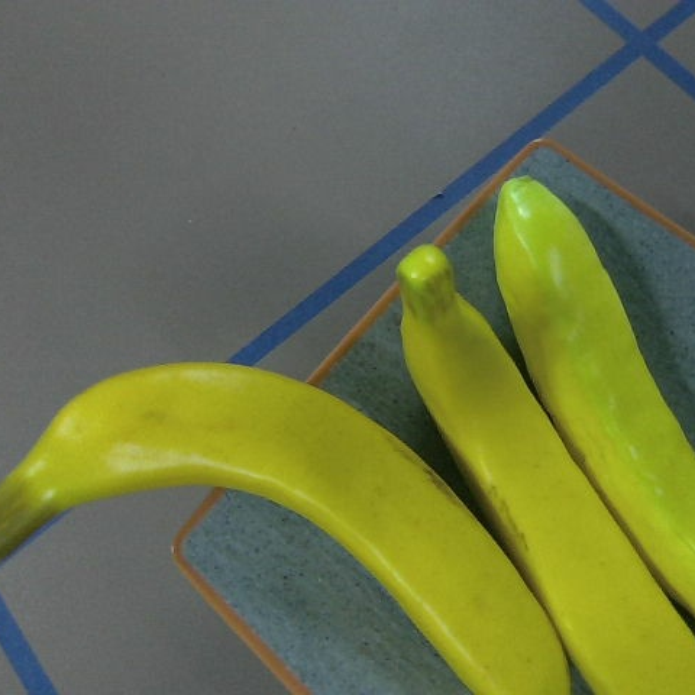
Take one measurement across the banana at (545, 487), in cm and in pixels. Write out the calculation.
Real span ~ 3.2 cm
Endpoints: (491, 523), (576, 467)
Apparent span = sqrt((576 - 491)**2 + (523 - 467)**2) = 102 px
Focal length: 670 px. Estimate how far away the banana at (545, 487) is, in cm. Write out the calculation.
Depth = focal length * real span / apparent span = 670 * 3.2 / 102 = 21.0 cm
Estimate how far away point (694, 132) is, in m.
0.332
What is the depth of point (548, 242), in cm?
22.6
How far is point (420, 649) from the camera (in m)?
0.225
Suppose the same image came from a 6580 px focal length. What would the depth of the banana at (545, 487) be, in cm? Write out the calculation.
Depth = focal length * real span / apparent span = 6580 * 3.2 / 102 = 206.4 cm
